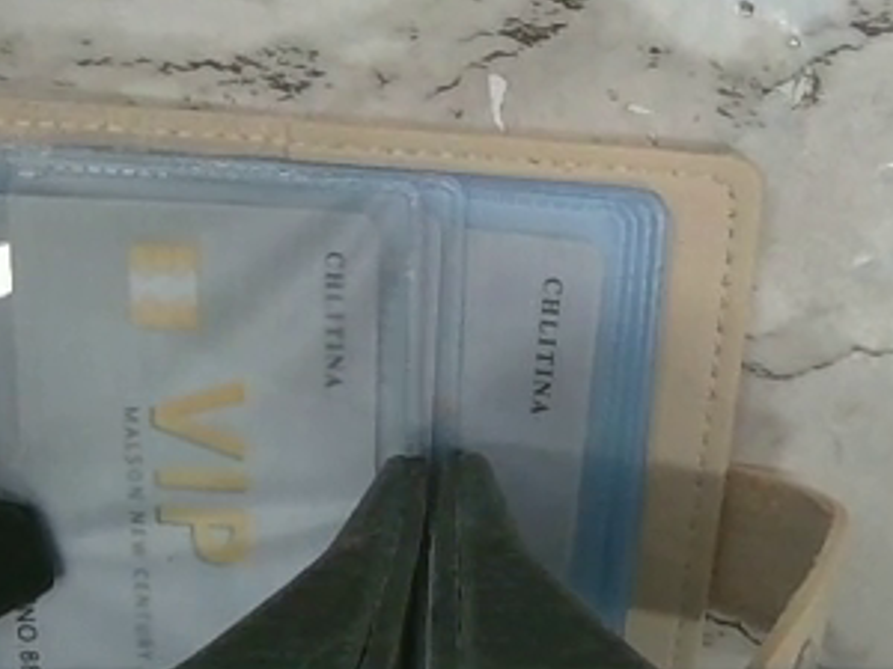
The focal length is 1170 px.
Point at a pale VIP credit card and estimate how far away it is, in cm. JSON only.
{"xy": [194, 340], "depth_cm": 14.9}
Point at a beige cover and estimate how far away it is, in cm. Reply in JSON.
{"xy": [709, 191], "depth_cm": 14.3}
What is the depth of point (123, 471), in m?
0.155
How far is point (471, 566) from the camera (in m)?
0.102
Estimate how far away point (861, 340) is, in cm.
14.8
